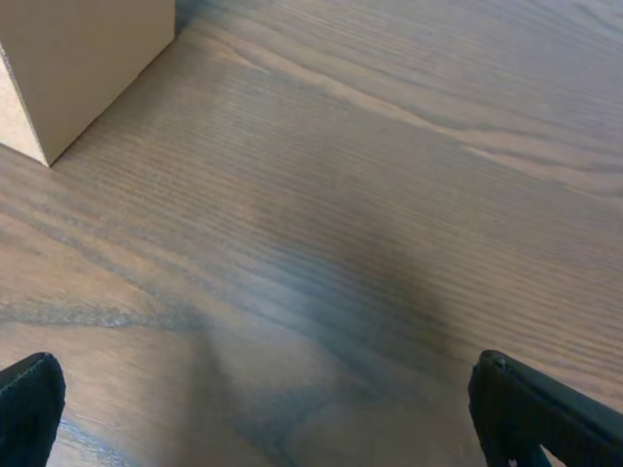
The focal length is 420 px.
Q1. If I want the fingers aimed exactly at the cardboard box at (16, 65), how do I shift them without going forward?
A1. Left 102 millimeters, then up 62 millimeters.

Q2. Along the approach axis, how far is the cardboard box at (16, 65) ahead of the jaws?
A2. 113 millimeters.

